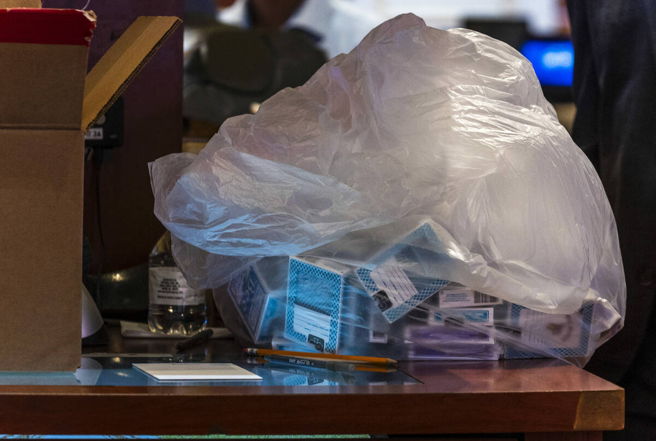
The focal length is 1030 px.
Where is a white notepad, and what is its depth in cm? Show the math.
Position in the image: (194, 371)
Endpoints: (133, 366), (260, 377)
Size in the image = sqrt((260 - 133)^2 + (377 - 366)^2) = 127 px
Real size: about 11.6 cm
Depth = focal length * real size / size in the image = 1030 * 11.6 / 127 = 94.1 cm
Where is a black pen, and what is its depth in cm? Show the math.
Position in the image: (311, 363)
Endpoints: (262, 357), (355, 368)
Size in the image = sqrt((355 - 262)^2 + (368 - 357)^2) = 94 px
Real size: about 8.9 cm
Depth = focal length * real size / size in the image = 1030 * 8.9 / 94 = 97.5 cm
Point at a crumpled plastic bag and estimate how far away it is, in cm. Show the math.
Position in the image: (405, 175)
Endpoints: (150, 165), (605, 198)
Size in the image = sqrt((605 - 150)^2 + (198 - 165)^2) = 456 px
Real size: about 44.0 cm
Depth = focal length * real size / size in the image = 1030 * 44.0 / 456 = 99.4 cm
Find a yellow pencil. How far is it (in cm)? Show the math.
Position in the image: (320, 356)
Endpoints: (244, 350), (394, 362)
Size in the image = sqrt((394 - 244)^2 + (362 - 350)^2) = 150 px
Real size: about 14.4 cm
Depth = focal length * real size / size in the image = 1030 * 14.4 / 150 = 98.9 cm
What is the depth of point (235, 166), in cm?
100.4
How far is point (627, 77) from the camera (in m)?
1.15
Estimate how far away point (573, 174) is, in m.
1.00
